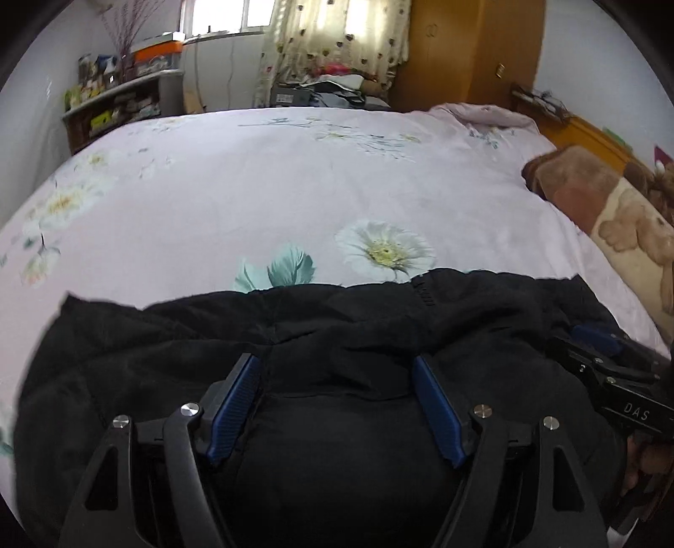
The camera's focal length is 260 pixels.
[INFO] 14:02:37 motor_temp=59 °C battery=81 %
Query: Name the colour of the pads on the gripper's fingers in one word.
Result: Blue
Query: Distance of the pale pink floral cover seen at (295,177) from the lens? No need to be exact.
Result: 356 mm.
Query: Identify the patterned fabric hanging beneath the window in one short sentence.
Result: It is a curtain.
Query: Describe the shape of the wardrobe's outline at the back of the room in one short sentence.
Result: It is a tall, upright rectangle.
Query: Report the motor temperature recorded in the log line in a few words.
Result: 59 °C
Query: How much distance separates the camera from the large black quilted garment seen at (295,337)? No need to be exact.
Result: 139 mm.
